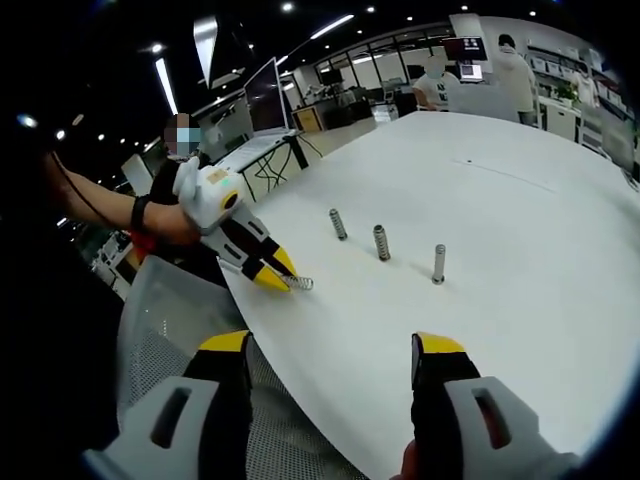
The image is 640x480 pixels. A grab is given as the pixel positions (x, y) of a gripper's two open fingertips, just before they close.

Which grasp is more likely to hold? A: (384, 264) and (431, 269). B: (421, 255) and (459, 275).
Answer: B

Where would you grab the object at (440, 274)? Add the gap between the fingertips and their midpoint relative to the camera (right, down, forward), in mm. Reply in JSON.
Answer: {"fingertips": [[419, 264], [458, 268]], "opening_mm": 49, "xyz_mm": [131, 25, 224]}

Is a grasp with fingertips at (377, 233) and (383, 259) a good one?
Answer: Yes

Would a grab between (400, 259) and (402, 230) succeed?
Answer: No

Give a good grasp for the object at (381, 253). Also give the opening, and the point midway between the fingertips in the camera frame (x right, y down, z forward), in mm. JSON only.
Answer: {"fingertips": [[370, 248], [393, 241]], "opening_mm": 34, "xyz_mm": [74, 1, 282]}

